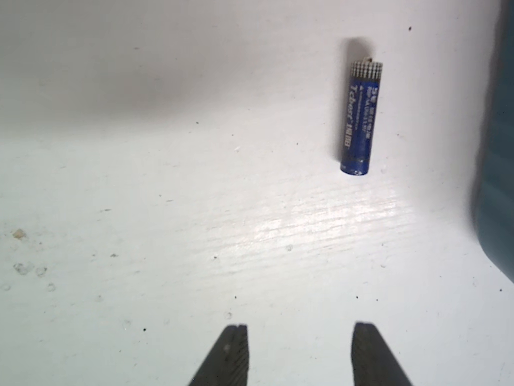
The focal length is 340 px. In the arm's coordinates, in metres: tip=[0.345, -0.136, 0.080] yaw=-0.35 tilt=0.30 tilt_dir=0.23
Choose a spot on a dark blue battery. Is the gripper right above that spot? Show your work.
Dark blue battery: at (360, 118)
Spot straight below the gripper: (266, 217)
Offset right in the image ≈ 0.040 m
Offset up in the image ≈ 0.045 m
Image right, in the arm's axes = (cos(yaw), sin(yaw)) = (cos(-0.35), sin(-0.35)) = (0.939, -0.343)
Image up, in the arm's axes = (-sin(yaw), cos(yaw)) = (0.343, 0.939)
Move = offset right * image right + offset up * image up = 0.040 * (0.939, -0.343) + 0.045 * (0.343, 0.939) = (0.053, 0.029) m
New position = tip + move = (0.345, -0.136) + (0.053, 0.029) = (0.398, -0.107) m
Length of the move = sqrt(0.053^2 + 0.029^2) = 0.060 m
Lined up (within 0.02 m)? 0.060 >= 0.02, so no
